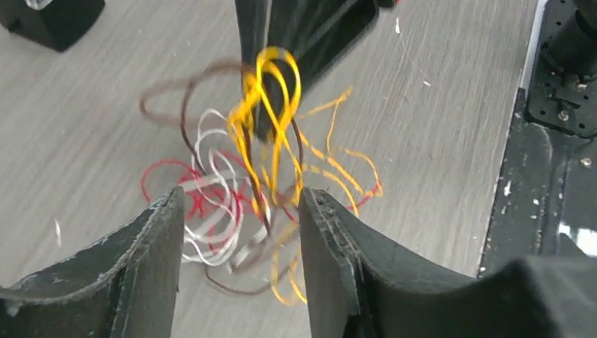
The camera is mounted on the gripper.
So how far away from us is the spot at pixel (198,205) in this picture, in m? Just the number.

0.436

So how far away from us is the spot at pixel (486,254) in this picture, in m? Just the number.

0.441

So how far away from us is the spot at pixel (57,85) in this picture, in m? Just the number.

0.479

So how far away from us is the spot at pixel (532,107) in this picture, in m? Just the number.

0.508

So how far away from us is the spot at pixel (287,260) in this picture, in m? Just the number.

0.422

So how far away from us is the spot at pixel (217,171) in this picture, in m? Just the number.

0.451

